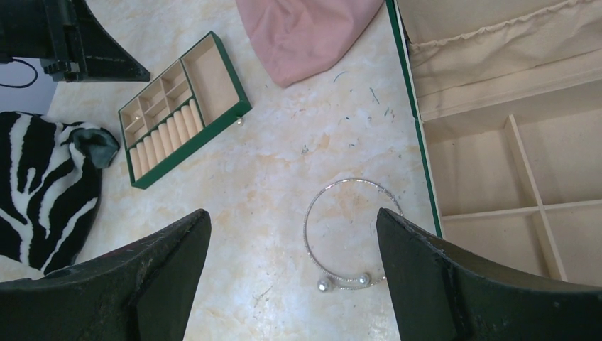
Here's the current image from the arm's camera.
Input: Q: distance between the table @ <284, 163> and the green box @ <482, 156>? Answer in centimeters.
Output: 21 cm.
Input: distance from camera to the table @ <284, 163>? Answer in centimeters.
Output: 37 cm.
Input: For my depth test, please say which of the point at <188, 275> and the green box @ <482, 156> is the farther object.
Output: The green box @ <482, 156>.
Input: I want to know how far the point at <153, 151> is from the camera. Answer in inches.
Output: 18 in.
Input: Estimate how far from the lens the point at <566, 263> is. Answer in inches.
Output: 9 in.
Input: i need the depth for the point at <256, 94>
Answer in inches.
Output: 17 in.
